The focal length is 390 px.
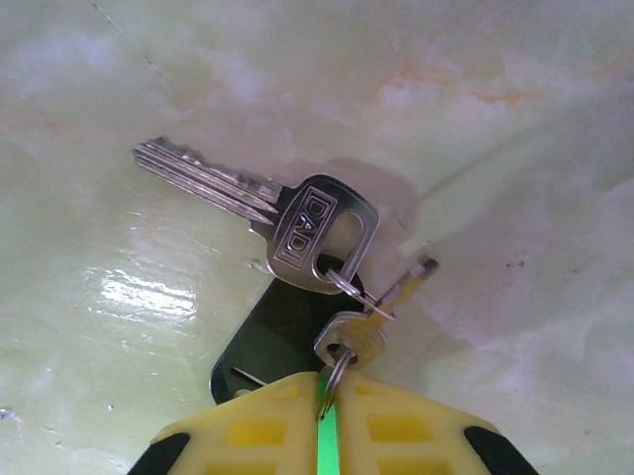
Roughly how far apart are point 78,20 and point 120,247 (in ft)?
0.151

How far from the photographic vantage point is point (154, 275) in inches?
3.46

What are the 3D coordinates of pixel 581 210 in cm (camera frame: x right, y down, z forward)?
(6.1, -0.7, 9.0)

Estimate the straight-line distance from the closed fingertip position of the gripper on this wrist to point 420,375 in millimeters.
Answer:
25

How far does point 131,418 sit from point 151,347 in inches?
0.84

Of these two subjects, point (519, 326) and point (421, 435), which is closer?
point (421, 435)

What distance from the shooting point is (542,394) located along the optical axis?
0.336 ft

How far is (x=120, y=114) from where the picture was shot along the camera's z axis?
78mm

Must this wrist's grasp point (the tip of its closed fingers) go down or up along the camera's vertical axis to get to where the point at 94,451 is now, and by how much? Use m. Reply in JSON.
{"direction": "down", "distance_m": 0.019}

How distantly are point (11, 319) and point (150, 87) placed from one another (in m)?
0.063

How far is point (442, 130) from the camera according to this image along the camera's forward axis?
0.272 feet

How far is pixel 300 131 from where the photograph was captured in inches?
3.21

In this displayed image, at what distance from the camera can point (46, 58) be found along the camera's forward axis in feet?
0.246

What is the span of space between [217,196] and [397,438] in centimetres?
6.1

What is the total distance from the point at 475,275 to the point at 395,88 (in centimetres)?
4.7

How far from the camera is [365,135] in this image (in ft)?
0.270

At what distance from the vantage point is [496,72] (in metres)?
0.080

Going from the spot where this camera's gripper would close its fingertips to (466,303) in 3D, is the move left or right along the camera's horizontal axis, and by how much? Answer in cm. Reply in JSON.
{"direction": "right", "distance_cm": 3.4}

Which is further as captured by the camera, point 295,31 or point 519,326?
point 519,326

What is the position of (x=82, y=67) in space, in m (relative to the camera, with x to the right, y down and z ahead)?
(-0.047, -0.034, 0.076)

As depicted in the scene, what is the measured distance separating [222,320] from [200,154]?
3.9cm

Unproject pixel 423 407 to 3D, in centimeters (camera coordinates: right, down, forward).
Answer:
(1.9, 3.1, 7.1)

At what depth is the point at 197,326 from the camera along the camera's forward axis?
0.092 metres

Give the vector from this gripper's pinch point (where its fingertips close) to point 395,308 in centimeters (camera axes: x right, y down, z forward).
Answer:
(1.7, -2.0, 0.0)
